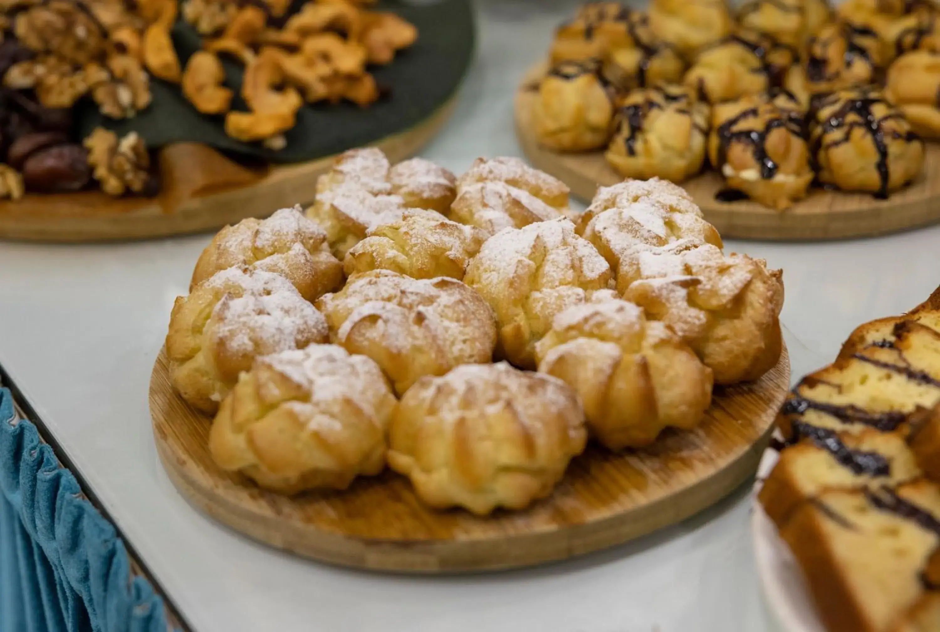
the date fruit seen at (56, 169) depth	72.4 cm
lens-to-surface at (308, 117) distance	77.8 cm
the walnut half seen at (118, 162)/the wooden platter seen at (464, 536) closer to camera	the wooden platter
farther from camera (the fried pastry seen at (486, 437) vs the surface at (630, 206))	the surface at (630, 206)
